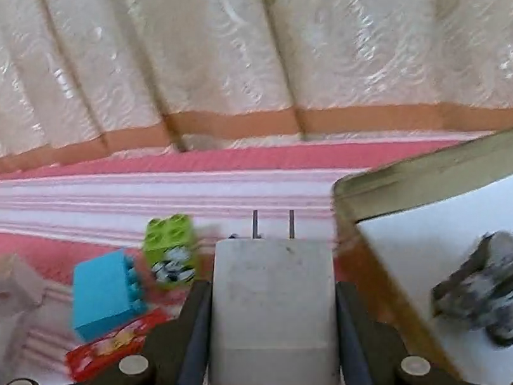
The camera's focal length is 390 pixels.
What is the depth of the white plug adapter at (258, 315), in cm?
10.7
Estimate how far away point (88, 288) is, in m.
0.221
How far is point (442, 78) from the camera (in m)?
0.356
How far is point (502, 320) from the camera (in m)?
0.150
